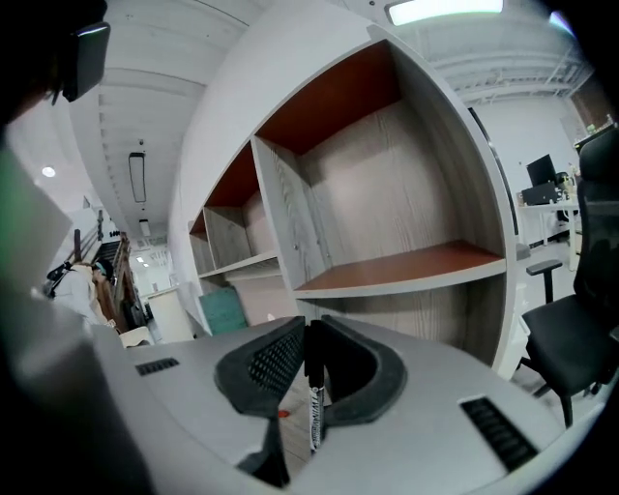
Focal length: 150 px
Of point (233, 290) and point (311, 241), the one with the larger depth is point (233, 290).
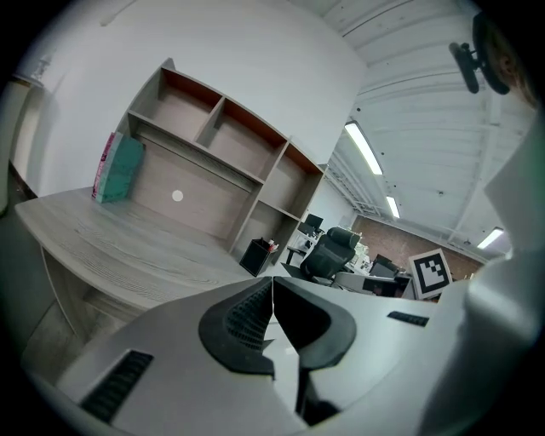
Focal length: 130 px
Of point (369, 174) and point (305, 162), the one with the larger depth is point (369, 174).
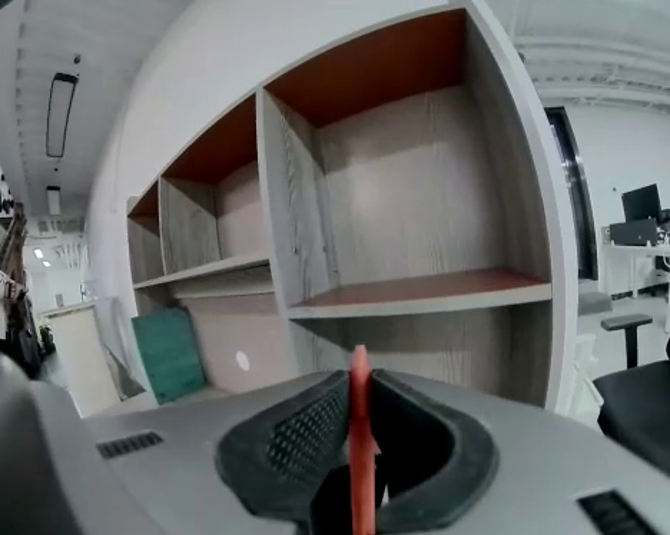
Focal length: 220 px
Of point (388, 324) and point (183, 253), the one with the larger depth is point (183, 253).
